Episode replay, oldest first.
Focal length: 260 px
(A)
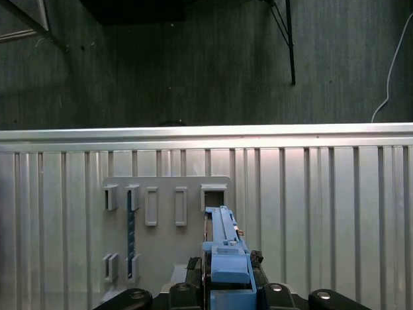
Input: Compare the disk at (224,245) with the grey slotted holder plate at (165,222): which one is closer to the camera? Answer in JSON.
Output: {"answer": "disk"}
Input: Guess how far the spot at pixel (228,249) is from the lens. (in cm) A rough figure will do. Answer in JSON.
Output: {"answer_cm": 14}
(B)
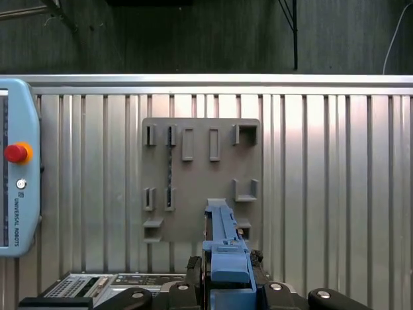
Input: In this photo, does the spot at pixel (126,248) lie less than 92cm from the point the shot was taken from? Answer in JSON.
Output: {"answer": true}
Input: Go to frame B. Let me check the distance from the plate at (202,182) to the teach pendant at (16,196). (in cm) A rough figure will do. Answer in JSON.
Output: {"answer_cm": 31}
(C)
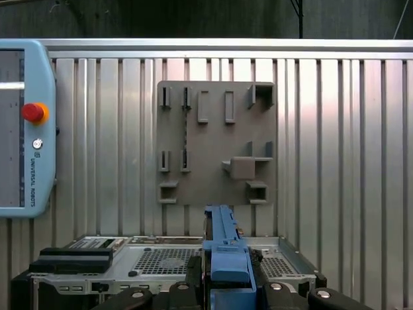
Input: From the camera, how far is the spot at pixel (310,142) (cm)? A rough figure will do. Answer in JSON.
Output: {"answer_cm": 47}
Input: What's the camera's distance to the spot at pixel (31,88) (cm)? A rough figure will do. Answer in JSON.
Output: {"answer_cm": 42}
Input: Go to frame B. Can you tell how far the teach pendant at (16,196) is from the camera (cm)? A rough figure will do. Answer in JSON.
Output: {"answer_cm": 42}
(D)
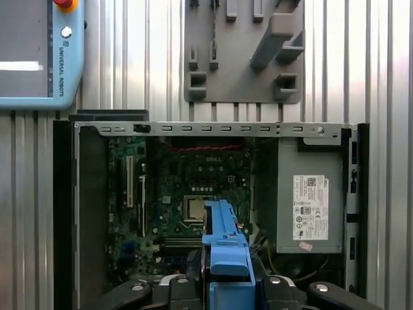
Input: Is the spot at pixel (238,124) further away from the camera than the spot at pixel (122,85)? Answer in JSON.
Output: {"answer": false}
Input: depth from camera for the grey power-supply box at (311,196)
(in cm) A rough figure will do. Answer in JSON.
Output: {"answer_cm": 31}
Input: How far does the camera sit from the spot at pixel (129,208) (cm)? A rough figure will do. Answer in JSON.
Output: {"answer_cm": 45}
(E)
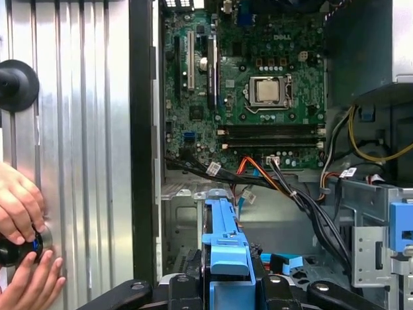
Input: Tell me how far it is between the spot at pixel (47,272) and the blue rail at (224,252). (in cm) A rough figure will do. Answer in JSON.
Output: {"answer_cm": 41}
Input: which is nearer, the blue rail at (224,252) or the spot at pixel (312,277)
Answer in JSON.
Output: {"answer": "blue rail at (224,252)"}
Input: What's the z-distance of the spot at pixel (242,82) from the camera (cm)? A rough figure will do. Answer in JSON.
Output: {"answer_cm": 40}
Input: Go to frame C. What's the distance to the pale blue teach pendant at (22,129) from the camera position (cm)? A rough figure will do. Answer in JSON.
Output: {"answer_cm": 43}
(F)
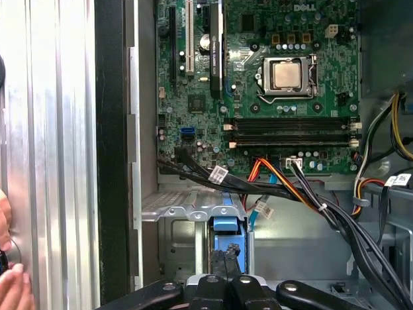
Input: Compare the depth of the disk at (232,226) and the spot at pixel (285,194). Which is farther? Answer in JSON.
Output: {"answer": "spot at pixel (285,194)"}
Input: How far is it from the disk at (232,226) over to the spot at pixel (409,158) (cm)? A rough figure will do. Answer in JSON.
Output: {"answer_cm": 23}
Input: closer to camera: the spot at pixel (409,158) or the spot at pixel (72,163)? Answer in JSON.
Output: {"answer": "spot at pixel (409,158)"}
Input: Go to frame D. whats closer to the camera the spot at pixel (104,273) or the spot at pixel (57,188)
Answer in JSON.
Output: {"answer": "spot at pixel (57,188)"}
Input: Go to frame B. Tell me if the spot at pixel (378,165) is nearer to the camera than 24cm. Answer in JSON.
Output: {"answer": false}
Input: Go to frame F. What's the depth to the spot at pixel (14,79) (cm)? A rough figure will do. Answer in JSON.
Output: {"answer_cm": 35}
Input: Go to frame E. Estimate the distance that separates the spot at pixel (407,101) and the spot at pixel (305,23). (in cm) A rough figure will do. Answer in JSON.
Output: {"answer_cm": 18}
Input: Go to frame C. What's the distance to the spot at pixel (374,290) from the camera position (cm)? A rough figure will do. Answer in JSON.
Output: {"answer_cm": 47}
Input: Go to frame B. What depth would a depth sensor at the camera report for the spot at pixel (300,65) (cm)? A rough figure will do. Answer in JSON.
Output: {"answer_cm": 129}
